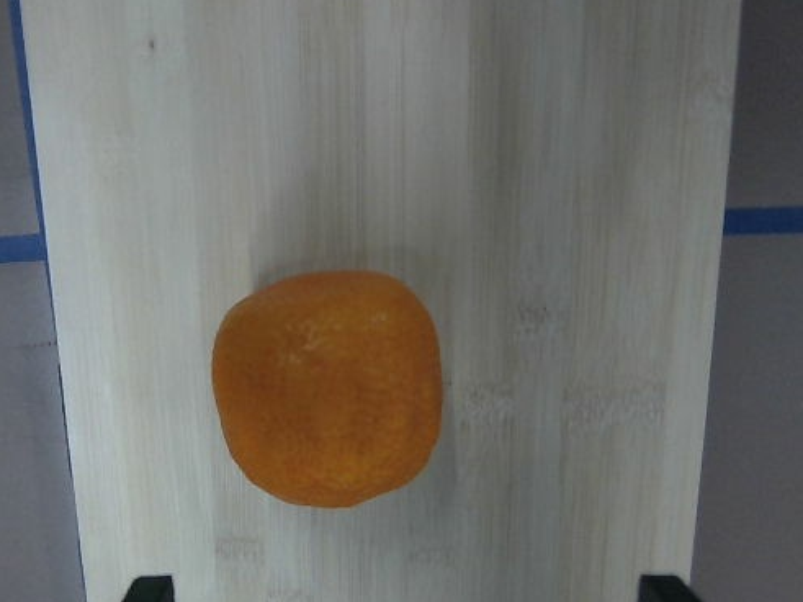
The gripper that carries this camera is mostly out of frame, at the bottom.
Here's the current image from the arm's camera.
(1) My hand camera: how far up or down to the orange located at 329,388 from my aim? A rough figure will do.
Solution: Up: 0.03 m.
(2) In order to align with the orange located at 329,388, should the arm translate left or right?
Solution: Left.
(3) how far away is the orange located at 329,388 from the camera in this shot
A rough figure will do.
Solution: 0.21 m.
